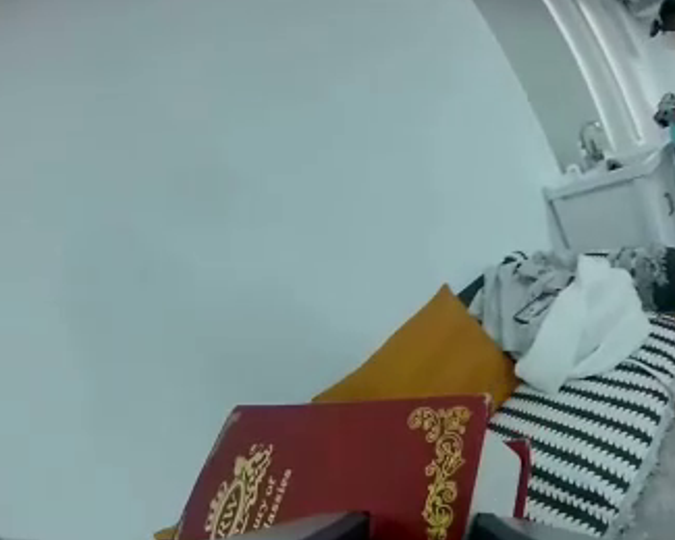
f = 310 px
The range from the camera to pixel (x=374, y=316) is 0.950 m.
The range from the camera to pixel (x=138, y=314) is 0.767 m.
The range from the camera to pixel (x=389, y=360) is 0.788 m.
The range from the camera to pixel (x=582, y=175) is 1.236 m.
